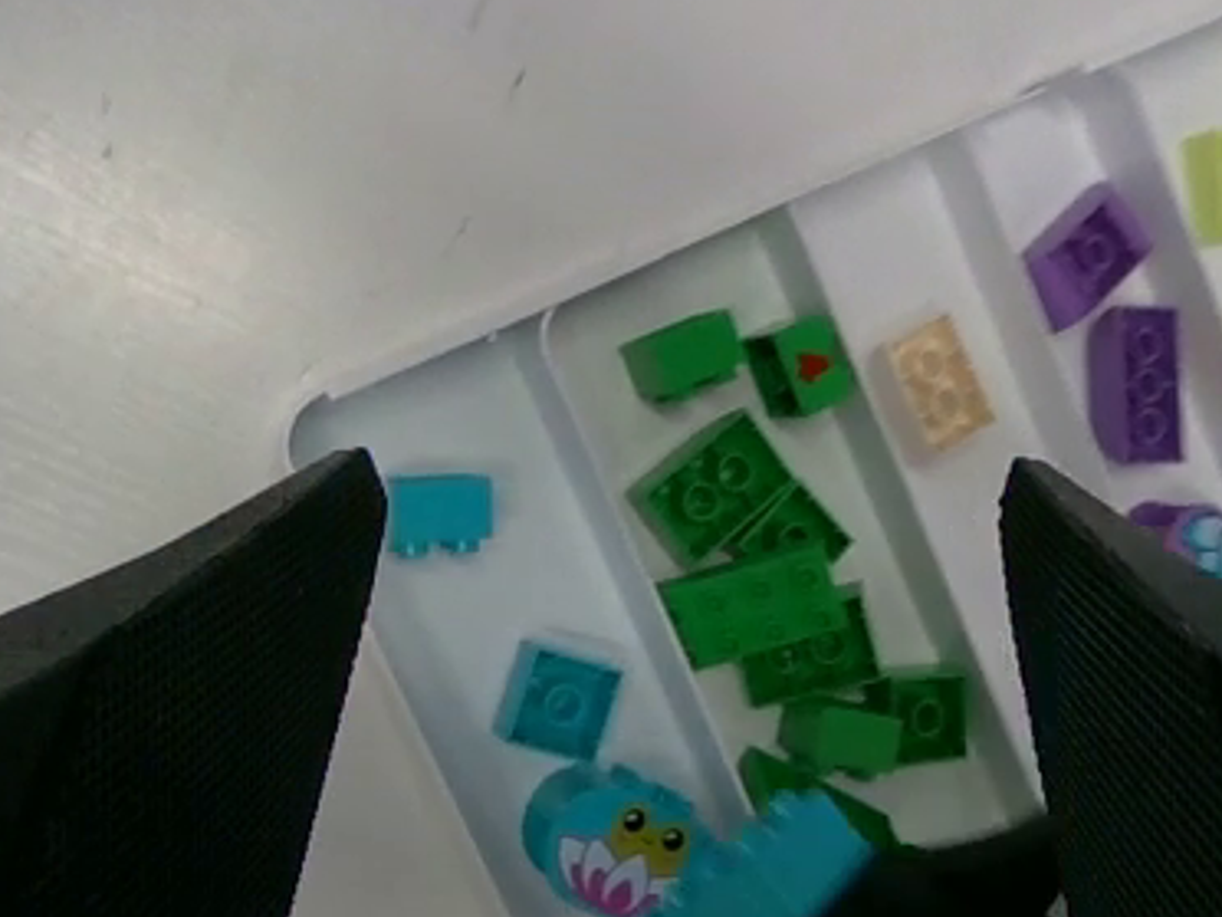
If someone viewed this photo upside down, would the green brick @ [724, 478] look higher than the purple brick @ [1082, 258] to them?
Yes
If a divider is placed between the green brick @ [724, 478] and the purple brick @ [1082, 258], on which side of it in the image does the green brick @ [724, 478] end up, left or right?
Left
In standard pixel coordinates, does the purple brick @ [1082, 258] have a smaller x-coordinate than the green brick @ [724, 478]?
No
